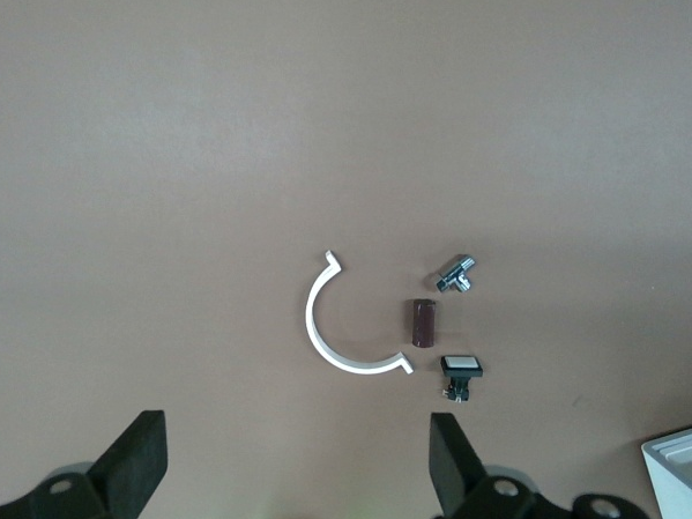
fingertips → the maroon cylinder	449mm.
